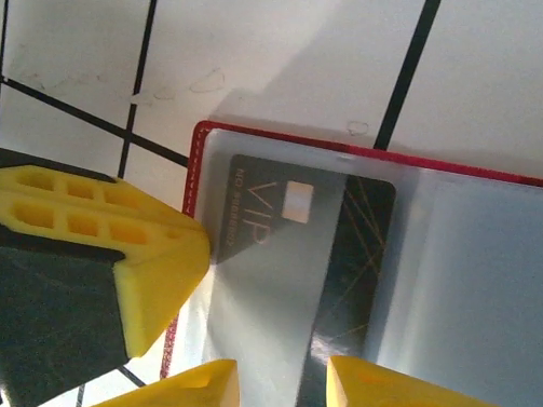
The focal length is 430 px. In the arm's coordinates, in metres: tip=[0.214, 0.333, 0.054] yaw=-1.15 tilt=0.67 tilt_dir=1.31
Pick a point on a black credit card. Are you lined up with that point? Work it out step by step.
Black credit card: at (304, 231)
Spot straight below the gripper: (341, 336)
Error right in the image ≈ -0.011 m
Error up in the image ≈ 0.030 m
Image right, in the arm's axes = (cos(yaw), sin(yaw)) = (cos(-1.15), sin(-1.15)) = (0.408, -0.913)
Image up, in the arm's axes = (-sin(yaw), cos(yaw)) = (0.913, 0.408)
Move = error right × image right + error up × image up = -0.011 × (0.408, -0.913) + 0.030 × (0.913, 0.408) = (0.023, 0.022) m
New position = tip + move = (0.214, 0.333) + (0.023, 0.022) = (0.237, 0.355) m
Length of the move = √(0.023² + 0.022²) = 0.032 m
Lined up (within 0.02 m)? 0.032 ≥ 0.02, so no
